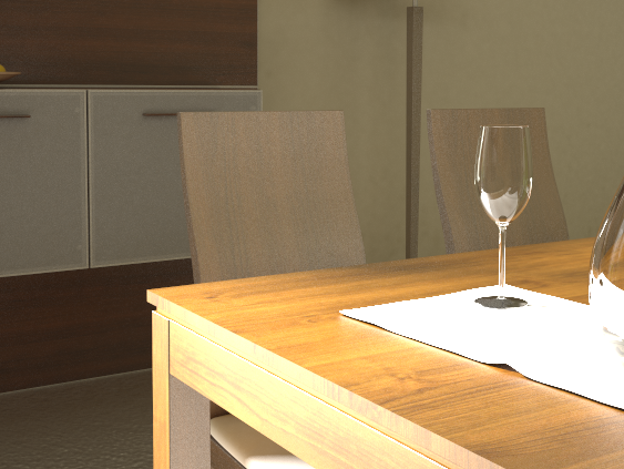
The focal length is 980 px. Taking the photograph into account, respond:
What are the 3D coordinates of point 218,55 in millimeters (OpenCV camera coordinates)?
(-349, -671, 3693)

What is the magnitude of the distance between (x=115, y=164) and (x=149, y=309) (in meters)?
0.71

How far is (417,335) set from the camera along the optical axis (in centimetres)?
112

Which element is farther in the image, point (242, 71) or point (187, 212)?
point (242, 71)

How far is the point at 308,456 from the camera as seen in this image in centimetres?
103

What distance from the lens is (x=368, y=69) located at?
4.08 m

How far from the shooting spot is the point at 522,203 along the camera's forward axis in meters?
1.23

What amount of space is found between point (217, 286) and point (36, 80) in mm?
2210

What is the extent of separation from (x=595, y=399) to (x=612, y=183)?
4235 millimetres

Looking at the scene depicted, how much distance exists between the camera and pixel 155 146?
3.26 m

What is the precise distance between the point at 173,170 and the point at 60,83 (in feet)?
1.69

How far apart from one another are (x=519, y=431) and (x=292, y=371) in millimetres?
286

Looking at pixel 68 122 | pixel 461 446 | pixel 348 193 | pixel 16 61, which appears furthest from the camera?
pixel 16 61

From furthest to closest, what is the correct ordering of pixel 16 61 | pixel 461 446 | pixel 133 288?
1. pixel 133 288
2. pixel 16 61
3. pixel 461 446

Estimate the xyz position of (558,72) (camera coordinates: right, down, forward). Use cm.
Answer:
(119, -78, 463)

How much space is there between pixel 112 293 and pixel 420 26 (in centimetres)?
153

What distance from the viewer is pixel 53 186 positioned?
3.11 metres

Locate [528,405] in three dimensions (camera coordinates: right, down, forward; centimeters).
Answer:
(20, 15, 89)

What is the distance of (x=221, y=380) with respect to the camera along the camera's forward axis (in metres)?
1.21

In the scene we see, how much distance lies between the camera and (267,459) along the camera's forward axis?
5.30ft

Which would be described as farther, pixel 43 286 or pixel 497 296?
pixel 43 286

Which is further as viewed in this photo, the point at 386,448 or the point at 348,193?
the point at 348,193

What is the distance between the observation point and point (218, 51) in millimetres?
3690
